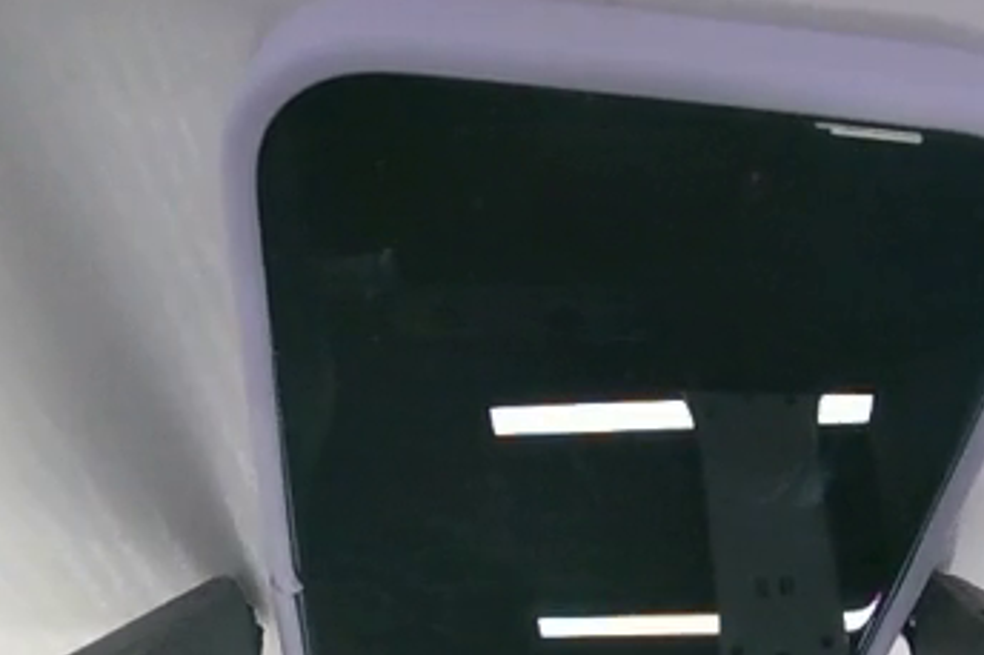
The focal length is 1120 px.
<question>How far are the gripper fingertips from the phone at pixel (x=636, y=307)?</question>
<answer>2.2 inches</answer>
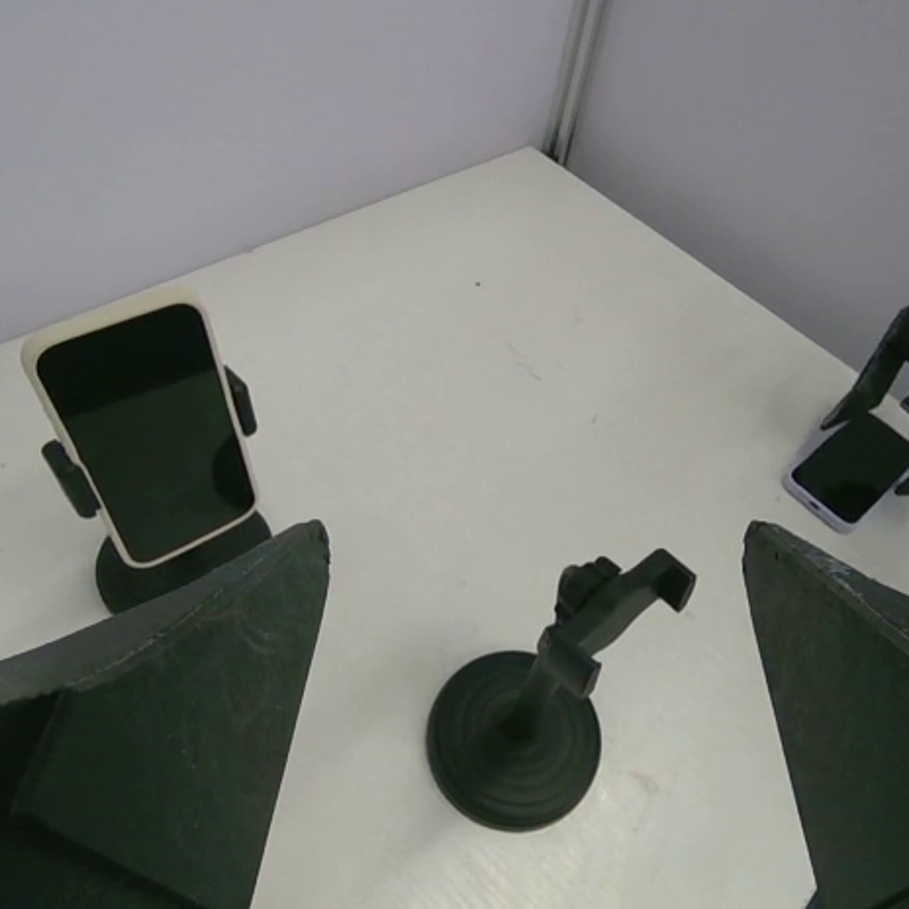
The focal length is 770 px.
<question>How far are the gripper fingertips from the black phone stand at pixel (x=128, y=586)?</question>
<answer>17.4 inches</answer>
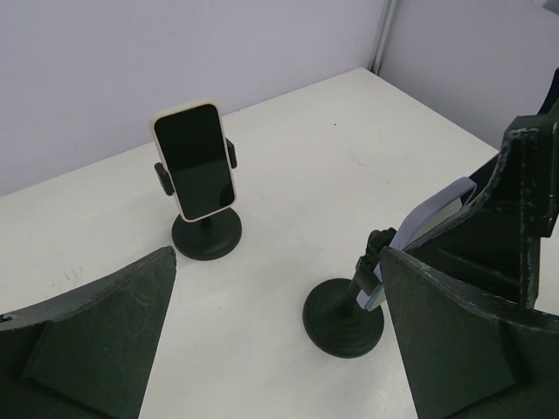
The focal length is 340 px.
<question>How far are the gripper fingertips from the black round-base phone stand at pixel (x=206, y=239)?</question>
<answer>15.9 inches</answer>
